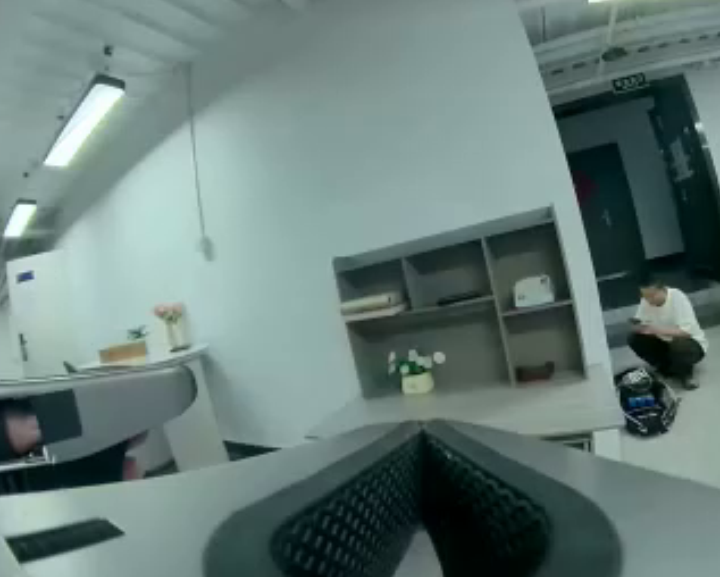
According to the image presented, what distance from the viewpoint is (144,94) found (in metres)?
2.162

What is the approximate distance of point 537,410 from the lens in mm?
888

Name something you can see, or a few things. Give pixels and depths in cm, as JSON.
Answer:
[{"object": "grey desk", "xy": [482, 400], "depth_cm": 107.8}]

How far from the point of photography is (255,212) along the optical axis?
1734mm

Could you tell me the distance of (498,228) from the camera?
1.075 m

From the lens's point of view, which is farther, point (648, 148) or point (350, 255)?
point (648, 148)

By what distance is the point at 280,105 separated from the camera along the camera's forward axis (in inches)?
62.61

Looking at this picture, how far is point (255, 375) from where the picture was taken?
1869 millimetres

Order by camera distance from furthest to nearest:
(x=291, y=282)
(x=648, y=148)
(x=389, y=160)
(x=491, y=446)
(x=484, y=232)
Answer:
1. (x=648, y=148)
2. (x=291, y=282)
3. (x=389, y=160)
4. (x=484, y=232)
5. (x=491, y=446)

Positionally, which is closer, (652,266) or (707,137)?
(707,137)

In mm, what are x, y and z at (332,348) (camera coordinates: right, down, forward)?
(-126, 273, 1577)

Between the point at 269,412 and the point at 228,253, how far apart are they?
881 mm

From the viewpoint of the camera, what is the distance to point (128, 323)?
2597 mm

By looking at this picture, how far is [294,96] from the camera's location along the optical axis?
1.544 m

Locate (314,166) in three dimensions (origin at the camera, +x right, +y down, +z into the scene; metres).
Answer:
(-0.218, -0.546, 1.515)

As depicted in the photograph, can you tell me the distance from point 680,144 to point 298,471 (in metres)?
4.716

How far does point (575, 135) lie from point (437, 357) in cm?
388.4

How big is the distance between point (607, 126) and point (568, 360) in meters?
3.916
